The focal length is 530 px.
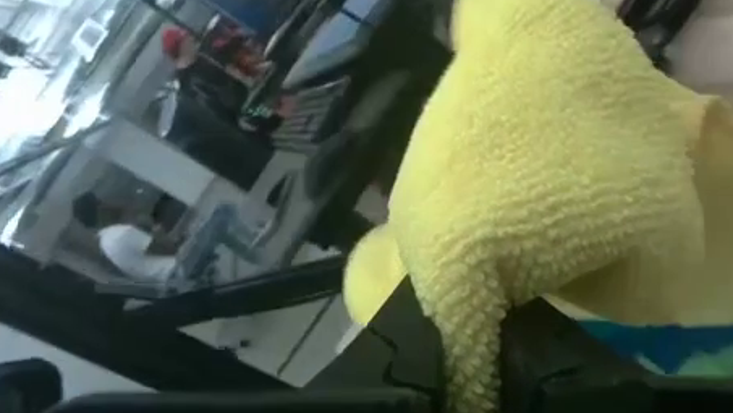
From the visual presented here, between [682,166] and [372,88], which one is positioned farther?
[372,88]

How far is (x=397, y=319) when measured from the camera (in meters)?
0.08

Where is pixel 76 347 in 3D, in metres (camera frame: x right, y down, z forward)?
(-0.184, 0.090, 0.346)

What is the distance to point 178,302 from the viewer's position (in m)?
0.37

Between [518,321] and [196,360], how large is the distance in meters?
0.34

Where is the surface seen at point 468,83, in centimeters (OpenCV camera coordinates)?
(1.9, -2.3, 9.6)

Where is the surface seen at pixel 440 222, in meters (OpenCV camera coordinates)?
(0.012, 0.003, 0.085)

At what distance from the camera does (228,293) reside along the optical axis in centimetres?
39.0

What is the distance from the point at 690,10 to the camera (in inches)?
16.71

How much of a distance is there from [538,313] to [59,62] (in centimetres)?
261.6

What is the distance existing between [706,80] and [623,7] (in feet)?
0.52

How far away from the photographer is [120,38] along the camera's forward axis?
89.26 inches

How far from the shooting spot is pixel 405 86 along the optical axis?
67.4 cm

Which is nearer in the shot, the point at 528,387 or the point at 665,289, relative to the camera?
the point at 528,387

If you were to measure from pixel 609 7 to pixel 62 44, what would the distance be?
234.9 centimetres

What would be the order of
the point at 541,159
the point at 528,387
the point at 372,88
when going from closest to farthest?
the point at 528,387 → the point at 541,159 → the point at 372,88

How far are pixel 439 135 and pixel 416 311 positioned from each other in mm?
33

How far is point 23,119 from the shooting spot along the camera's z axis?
2.25 m

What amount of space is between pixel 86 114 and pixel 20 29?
1.374ft

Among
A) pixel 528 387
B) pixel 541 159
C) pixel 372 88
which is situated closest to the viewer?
pixel 528 387

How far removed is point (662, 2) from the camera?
449 millimetres

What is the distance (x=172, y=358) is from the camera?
0.37 m

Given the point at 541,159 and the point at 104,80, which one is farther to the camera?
the point at 104,80
